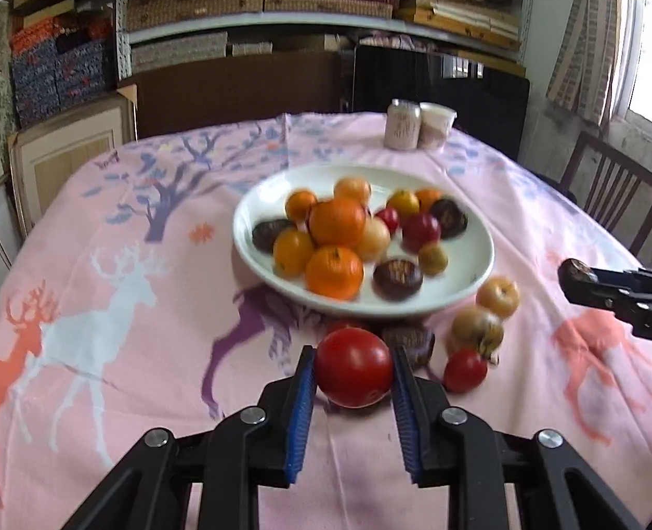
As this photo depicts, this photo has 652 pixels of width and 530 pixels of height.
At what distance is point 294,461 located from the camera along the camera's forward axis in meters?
0.066

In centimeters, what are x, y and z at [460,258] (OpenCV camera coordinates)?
(13.3, -0.7, 29.9)

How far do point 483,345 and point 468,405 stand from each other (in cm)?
4.4

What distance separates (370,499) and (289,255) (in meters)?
0.187

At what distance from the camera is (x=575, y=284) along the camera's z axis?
0.177 m

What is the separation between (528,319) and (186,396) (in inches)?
11.41

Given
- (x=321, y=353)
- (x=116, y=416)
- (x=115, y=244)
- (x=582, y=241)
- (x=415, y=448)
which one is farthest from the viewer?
(x=582, y=241)

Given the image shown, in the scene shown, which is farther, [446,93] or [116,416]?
[446,93]

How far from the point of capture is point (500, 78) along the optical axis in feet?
3.903

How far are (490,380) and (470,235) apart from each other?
0.166m

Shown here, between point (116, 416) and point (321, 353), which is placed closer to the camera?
point (321, 353)

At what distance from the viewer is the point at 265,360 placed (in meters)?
0.220

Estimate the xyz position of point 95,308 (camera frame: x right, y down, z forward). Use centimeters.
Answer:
(-21.4, 3.7, 23.7)

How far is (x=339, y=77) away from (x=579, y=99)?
3.644ft

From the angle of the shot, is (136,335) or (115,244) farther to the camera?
(115,244)

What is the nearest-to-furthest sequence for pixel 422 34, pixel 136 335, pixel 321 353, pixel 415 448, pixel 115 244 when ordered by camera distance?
pixel 415 448 → pixel 321 353 → pixel 136 335 → pixel 115 244 → pixel 422 34

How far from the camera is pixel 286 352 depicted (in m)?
0.225

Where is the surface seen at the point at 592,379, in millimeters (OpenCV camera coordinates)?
(227, 97, 189)

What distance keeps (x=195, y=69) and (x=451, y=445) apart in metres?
1.321

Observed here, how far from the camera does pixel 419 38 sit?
1.205m

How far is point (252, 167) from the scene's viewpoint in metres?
0.480

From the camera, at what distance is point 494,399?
0.628ft

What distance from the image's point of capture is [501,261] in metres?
0.313
